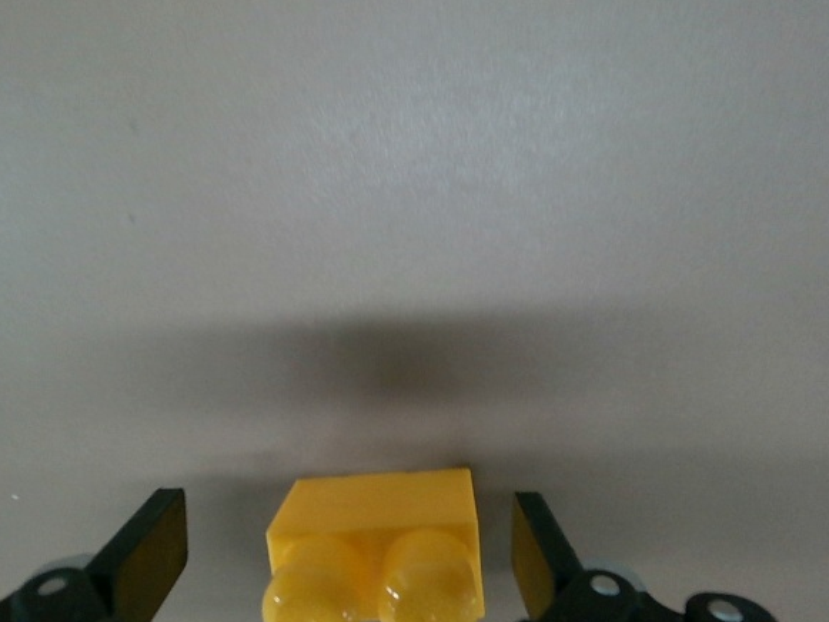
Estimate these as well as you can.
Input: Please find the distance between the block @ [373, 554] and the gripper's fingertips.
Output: 1.7 centimetres
